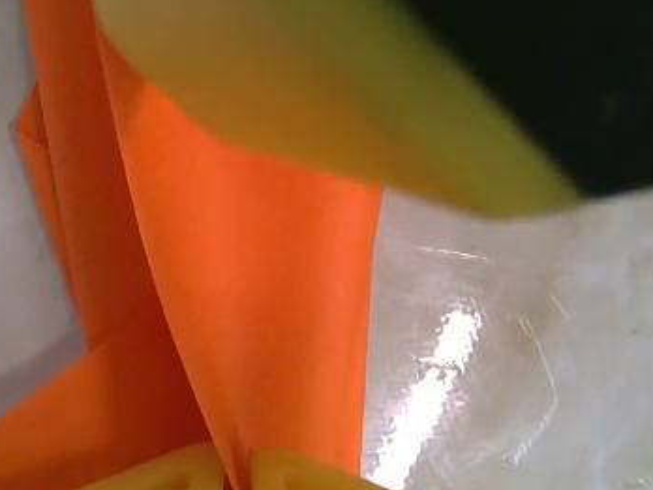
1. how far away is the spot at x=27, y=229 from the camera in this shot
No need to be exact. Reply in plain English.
89 millimetres from the camera.
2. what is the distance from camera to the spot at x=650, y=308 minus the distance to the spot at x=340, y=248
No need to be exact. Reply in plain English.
It's 22 millimetres deeper.
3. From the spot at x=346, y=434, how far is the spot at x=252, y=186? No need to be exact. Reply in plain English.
36 millimetres
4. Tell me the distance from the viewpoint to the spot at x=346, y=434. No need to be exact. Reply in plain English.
Looks like 102 millimetres.
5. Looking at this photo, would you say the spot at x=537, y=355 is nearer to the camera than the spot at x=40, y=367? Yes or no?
no
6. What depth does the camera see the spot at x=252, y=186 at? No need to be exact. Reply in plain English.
About 99 millimetres from the camera.
